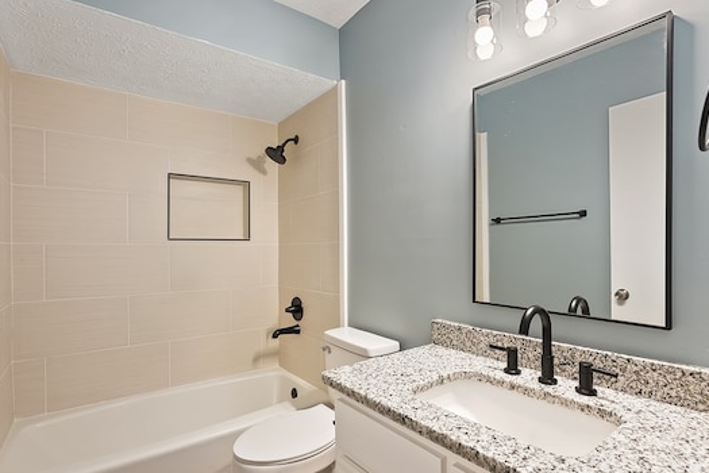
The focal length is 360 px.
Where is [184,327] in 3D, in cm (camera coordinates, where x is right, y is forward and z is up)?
(-107, 224, -58)

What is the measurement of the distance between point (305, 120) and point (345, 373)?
1.73 metres

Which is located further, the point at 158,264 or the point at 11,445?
the point at 158,264

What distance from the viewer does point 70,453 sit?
1807 mm

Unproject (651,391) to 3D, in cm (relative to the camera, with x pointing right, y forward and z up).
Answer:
(76, 91, -40)

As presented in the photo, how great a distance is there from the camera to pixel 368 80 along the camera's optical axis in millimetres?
1915

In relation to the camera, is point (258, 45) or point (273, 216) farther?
point (273, 216)

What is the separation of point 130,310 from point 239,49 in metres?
1.56

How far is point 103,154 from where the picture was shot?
205 centimetres

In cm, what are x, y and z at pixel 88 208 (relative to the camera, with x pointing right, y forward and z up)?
(-147, 201, 15)

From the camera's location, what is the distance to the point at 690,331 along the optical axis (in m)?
0.90

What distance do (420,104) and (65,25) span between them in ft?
4.93

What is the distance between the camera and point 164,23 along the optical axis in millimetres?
1569

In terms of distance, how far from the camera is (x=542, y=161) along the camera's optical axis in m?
1.23

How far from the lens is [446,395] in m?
1.14

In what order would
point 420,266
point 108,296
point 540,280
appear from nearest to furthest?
point 540,280
point 420,266
point 108,296

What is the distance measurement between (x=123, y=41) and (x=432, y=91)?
1.38m

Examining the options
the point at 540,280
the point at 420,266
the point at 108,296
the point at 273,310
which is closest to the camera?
the point at 540,280

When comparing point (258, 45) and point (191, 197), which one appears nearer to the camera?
point (258, 45)

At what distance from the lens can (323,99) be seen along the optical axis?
2.22 meters

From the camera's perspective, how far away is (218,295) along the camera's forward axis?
237 cm

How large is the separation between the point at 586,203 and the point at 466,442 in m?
0.81

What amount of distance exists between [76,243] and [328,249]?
1375 mm
